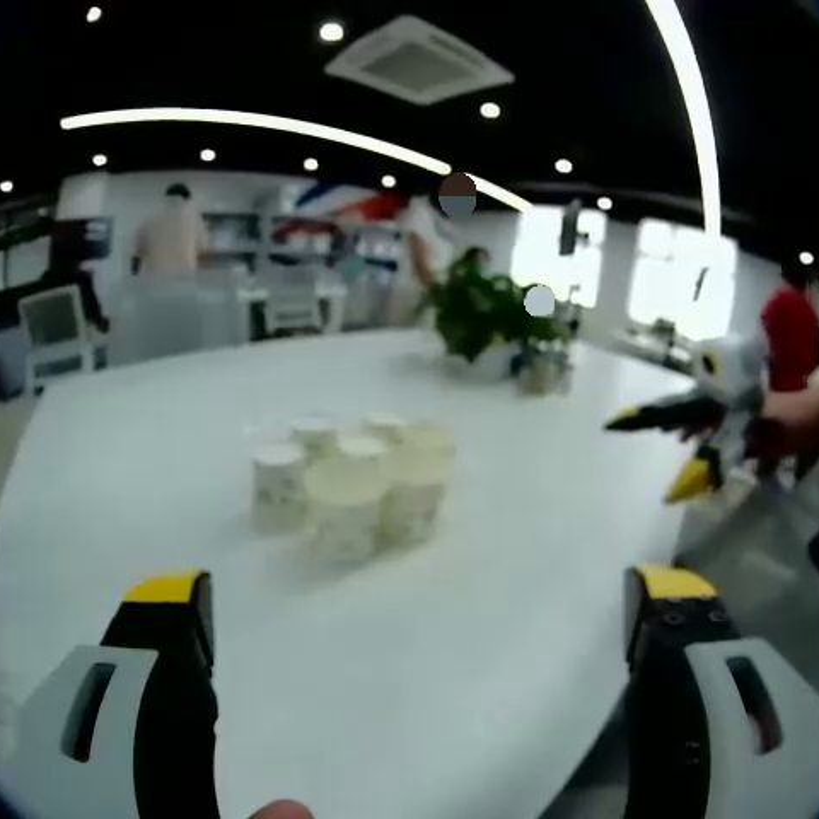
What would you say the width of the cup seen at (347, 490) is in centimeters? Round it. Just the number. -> 6
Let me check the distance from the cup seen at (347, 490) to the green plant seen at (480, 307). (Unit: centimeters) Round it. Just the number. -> 62
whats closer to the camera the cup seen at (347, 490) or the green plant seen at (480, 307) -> cup
